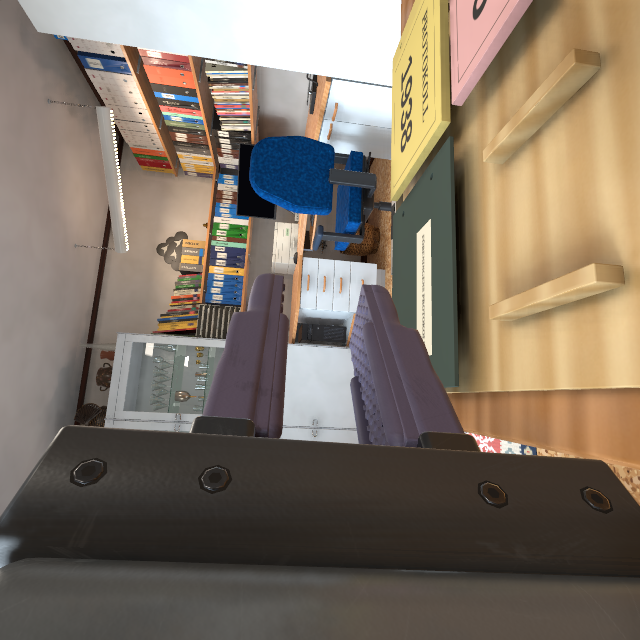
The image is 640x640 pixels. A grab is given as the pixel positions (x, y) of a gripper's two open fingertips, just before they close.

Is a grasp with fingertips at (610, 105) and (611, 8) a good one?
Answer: No

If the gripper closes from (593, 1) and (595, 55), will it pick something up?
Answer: No

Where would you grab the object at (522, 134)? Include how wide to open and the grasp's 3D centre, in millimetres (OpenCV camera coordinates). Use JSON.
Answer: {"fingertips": [[527, 165], [528, 91]], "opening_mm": 51, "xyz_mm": [138, -128, 263]}

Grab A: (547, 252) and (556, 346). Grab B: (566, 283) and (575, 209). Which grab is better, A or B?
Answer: A

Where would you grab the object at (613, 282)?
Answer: [[550, 270], [553, 326]]

